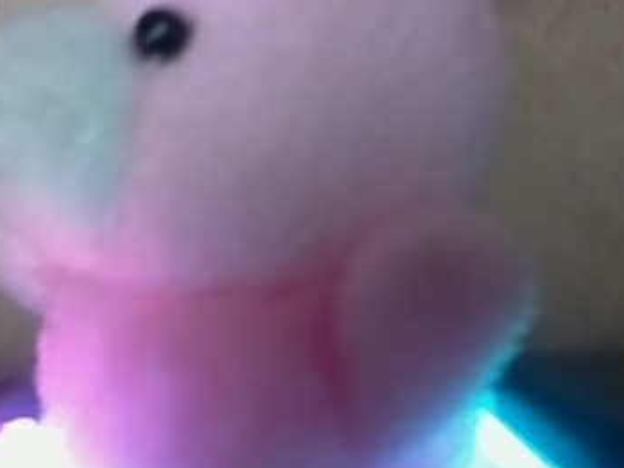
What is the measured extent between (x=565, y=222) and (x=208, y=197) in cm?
5.3

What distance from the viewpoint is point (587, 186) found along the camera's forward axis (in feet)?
0.28

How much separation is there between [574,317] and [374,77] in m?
0.05

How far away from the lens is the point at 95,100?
0.06 meters

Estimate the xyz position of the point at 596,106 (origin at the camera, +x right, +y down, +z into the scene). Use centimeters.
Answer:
(3.9, -1.7, 8.5)

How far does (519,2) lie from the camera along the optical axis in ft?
0.27

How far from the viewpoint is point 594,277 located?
0.09 m

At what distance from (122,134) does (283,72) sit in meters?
0.02

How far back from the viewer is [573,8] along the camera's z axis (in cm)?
8.3

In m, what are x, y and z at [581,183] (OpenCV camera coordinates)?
(0.037, -0.007, 0.085)

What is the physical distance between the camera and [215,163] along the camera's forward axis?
5.7cm

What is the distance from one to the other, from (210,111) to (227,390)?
0.03 metres

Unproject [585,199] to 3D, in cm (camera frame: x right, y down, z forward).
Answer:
(3.7, -0.5, 8.5)

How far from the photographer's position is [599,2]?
0.274 ft

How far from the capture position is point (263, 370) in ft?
0.19

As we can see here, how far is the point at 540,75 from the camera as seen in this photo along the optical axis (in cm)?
8.3
